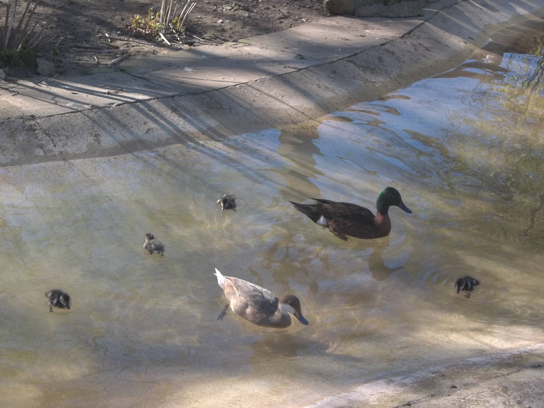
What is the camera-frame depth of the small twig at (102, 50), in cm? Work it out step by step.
Opposite edges: (71, 49), (126, 51)
True size across the view ~ 21.2 cm
Apparent size = sqrt((126 - 71)**2 + (51 - 49)**2) = 55 px
Focal length ~ 1350 px
Depth = focal length * true size / apparent size = 1350 * 21.2 / 55 = 520.4 cm
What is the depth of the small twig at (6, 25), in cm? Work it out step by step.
Opposite edges: (6, 3), (4, 47)
True size across the view ~ 16.7 cm
Apparent size = sqrt((6 - 4)**2 + (47 - 3)**2) = 44 px
Depth = focal length * true size / apparent size = 1350 * 16.7 / 44 = 512.4 cm
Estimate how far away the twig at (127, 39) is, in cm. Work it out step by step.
Opposite edges: (96, 35), (151, 44)
True size across the view ~ 22.0 cm
Apparent size = sqrt((151 - 96)**2 + (44 - 35)**2) = 56 px
Depth = focal length * true size / apparent size = 1350 * 22.0 / 56 = 530.4 cm
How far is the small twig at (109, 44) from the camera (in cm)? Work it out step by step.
Opposite edges: (99, 40), (119, 48)
True size across the view ~ 8.5 cm
Apparent size = sqrt((119 - 99)**2 + (48 - 40)**2) = 22 px
Depth = focal length * true size / apparent size = 1350 * 8.5 / 22 = 521.6 cm
